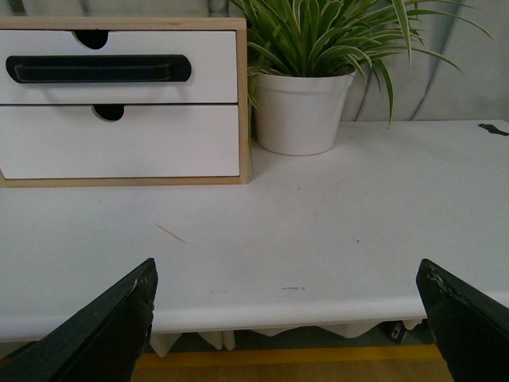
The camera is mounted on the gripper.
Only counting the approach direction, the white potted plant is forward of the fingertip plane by 0.42 metres.
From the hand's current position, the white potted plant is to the right.
